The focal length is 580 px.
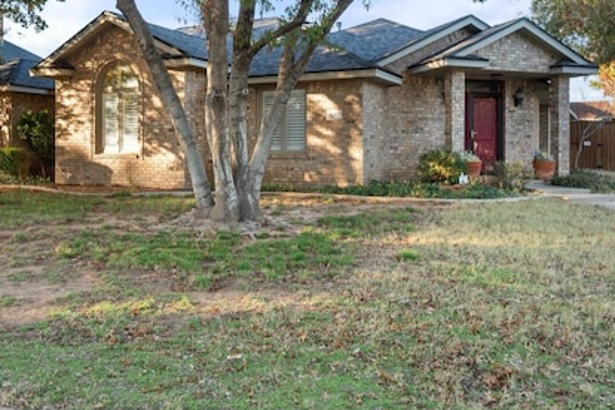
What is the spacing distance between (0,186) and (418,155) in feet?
36.9

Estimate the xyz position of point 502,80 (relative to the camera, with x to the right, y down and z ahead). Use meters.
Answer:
(5.43, -3.47, 16.41)

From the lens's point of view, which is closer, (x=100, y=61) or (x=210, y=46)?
(x=210, y=46)

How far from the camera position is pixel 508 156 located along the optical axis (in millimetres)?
16488

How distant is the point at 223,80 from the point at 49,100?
1222 cm

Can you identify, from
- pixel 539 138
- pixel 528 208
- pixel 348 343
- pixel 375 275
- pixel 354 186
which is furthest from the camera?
pixel 539 138

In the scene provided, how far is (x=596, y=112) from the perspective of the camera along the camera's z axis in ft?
155

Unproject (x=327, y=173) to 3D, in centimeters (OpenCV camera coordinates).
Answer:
(49, -82, 1476)

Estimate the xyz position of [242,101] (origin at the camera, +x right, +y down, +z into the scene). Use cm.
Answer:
(-104, -166, 927)

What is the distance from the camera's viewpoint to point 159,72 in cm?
897

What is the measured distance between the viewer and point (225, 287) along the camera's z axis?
228 inches

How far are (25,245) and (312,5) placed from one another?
5.25 meters

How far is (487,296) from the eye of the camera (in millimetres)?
5426

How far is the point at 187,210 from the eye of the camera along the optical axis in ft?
35.7

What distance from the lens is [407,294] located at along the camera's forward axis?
5404 millimetres

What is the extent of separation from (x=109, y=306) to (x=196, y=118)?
10.3m

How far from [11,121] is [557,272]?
16677 mm

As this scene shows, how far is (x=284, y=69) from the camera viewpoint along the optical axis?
31.4 ft

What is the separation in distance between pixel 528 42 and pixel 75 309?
47.9 feet

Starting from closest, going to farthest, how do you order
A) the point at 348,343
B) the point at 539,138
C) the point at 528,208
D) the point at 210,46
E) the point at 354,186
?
the point at 348,343
the point at 210,46
the point at 528,208
the point at 354,186
the point at 539,138

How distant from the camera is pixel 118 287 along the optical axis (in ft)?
18.6

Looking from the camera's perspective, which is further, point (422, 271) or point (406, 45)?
point (406, 45)

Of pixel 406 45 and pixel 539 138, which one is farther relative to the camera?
pixel 539 138
